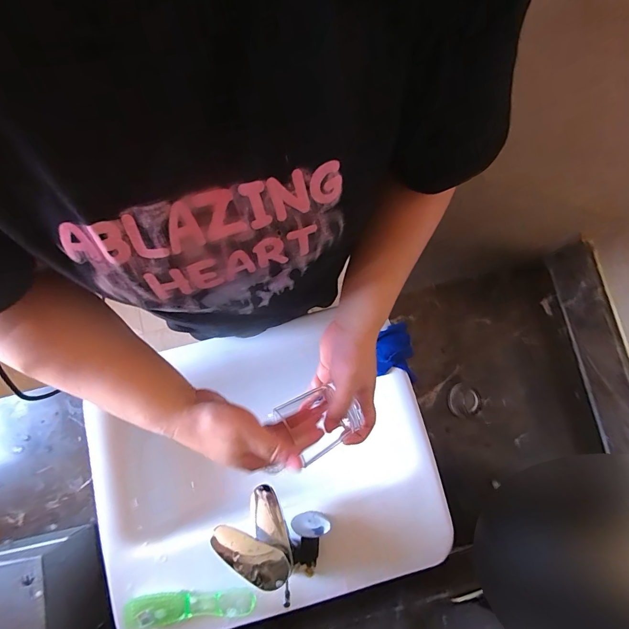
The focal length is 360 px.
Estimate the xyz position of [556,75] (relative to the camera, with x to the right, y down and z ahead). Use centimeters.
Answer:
(31.1, -30.8, 46.8)

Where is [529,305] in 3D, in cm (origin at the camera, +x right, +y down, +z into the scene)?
(44.9, -1.8, 75.9)

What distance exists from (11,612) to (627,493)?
997 mm

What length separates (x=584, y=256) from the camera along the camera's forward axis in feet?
2.226

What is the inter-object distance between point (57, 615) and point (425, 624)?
1.768 feet

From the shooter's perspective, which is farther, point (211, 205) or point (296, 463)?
point (296, 463)

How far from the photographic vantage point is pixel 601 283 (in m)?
0.659

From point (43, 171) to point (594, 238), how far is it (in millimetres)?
790

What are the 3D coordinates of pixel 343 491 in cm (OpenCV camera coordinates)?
(4.9, 30.2, 62.1)

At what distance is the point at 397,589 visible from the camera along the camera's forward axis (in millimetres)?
585

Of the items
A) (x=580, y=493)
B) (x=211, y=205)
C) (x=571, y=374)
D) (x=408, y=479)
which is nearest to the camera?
(x=211, y=205)

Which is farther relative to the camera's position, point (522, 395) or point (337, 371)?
point (522, 395)

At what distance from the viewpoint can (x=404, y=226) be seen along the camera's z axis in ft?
1.273

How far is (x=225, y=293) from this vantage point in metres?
0.293

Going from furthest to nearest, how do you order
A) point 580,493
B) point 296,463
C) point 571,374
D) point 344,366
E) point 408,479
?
point 571,374 > point 580,493 > point 408,479 > point 344,366 > point 296,463

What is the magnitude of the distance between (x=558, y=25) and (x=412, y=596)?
31.27 inches

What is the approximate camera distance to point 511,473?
0.701m

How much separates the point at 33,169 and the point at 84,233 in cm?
4.1

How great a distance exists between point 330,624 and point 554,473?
495mm

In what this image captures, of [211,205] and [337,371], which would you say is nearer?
[211,205]

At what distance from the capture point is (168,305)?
11.06 inches

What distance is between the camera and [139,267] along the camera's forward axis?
0.236m

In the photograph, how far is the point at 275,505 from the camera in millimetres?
531
